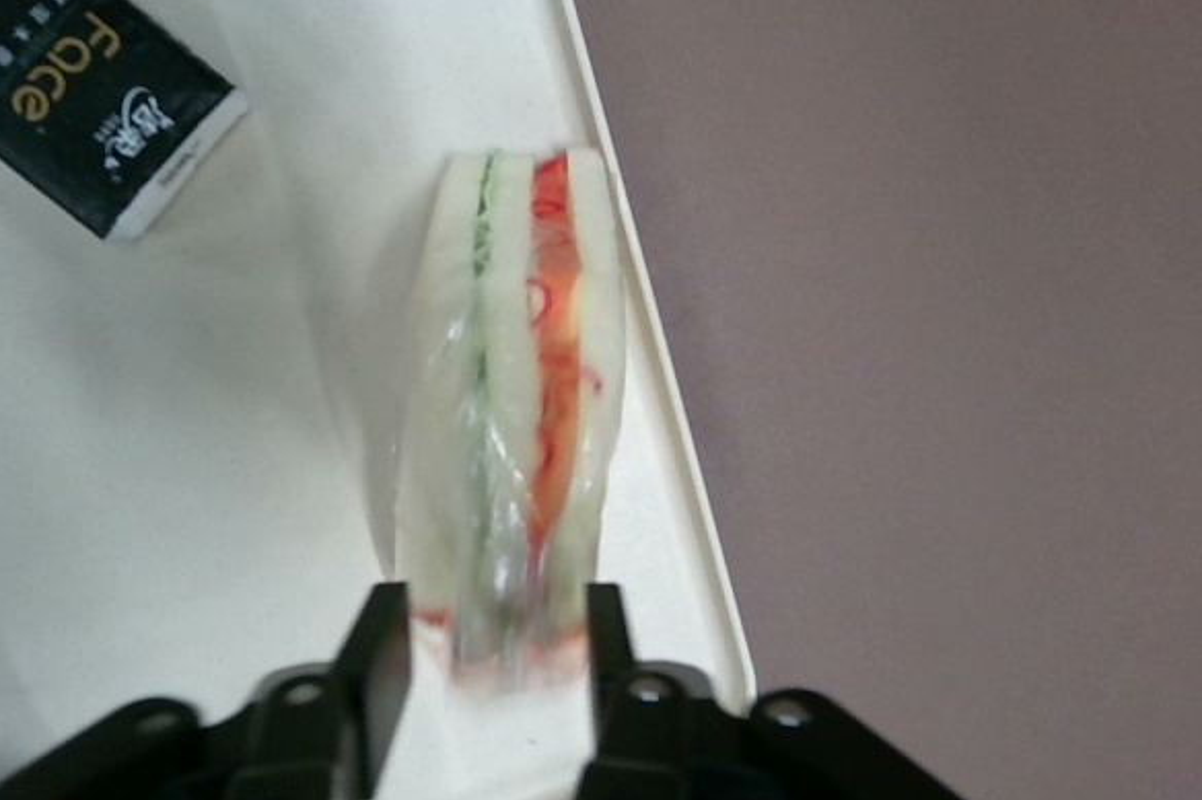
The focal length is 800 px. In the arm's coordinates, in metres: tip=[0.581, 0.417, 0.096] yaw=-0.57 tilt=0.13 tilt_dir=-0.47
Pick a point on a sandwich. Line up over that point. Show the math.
Sandwich: pixel (513, 408)
Where the gripper would land: (498, 588)
Offset right in the picture ≈ 0.005 m
Offset up in the picture ≈ 0.037 m
Picture right, in the arm's axes = (cos(yaw), sin(yaw)) = (cos(-0.57), sin(-0.57)) = (0.842, -0.540)
Picture up, in the arm's axes = (-sin(yaw), cos(yaw)) = (0.540, 0.842)
Move = offset right × picture right + offset up × picture up = 0.005 × (0.842, -0.540) + 0.037 × (0.540, 0.842) = (0.024, 0.028) m
Goal = tip + move = (0.581, 0.417) + (0.024, 0.028) = (0.605, 0.445) m
Distance to move = √(0.024² + 0.028²) = 0.037 m
Lined up before moving (within 0.02 m)? 0.037 ≥ 0.02, so no
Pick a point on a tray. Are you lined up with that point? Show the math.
Tray: pixel (194, 469)
Where the gripper would land: (498, 588)
Offset right in the picture ≈ -0.088 m
Offset up in the picture ≈ 0.008 m
Picture right, in the arm's axes = (cos(yaw), sin(yaw)) = (cos(-0.57), sin(-0.57)) = (0.842, -0.540)
Picture up, in the arm's axes = (-sin(yaw), cos(yaw)) = (0.540, 0.842)
Move = offset right × picture right + offset up × picture up = -0.088 × (0.842, -0.540) + 0.008 × (0.540, 0.842) = (-0.070, 0.054) m
Goal = tip + move = (0.581, 0.417) + (-0.070, 0.054) = (0.511, 0.471) m
Distance to move = √((-0.070)² + 0.054²) = 0.088 m
Lined up (within 0.02 m)? 0.088 ≥ 0.02, so no
